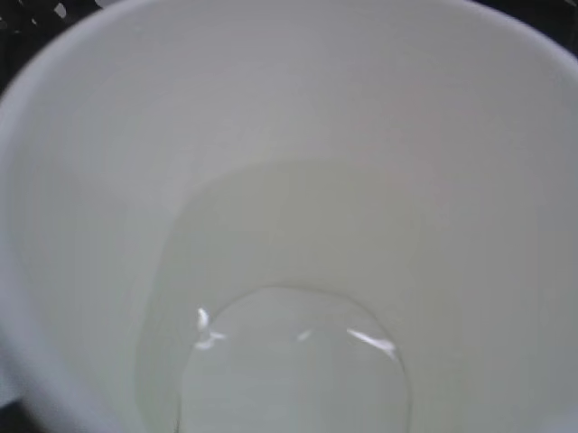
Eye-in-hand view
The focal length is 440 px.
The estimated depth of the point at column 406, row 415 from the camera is 19.8 cm.
